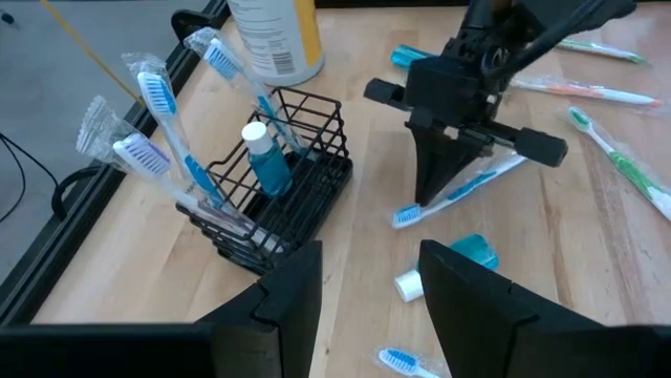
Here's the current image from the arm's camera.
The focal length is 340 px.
What's the forward offset of the white cap at <255, 135> from the fingertips along the tool axis in cm?
19.7
The white cap at <255, 135> right of the gripper? (Y/N)
N
